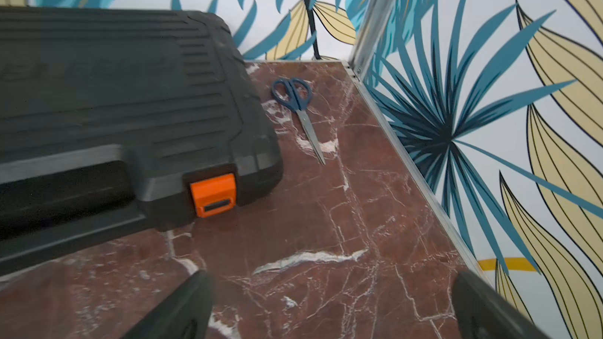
Q1. How far sideways, vertically and forward or back is the shut black case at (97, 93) from the tool tip? (Unit: cm) Roughly is fine. Digits only. Use signs: + is right and up and forward.
A1. [-23, 2, 17]

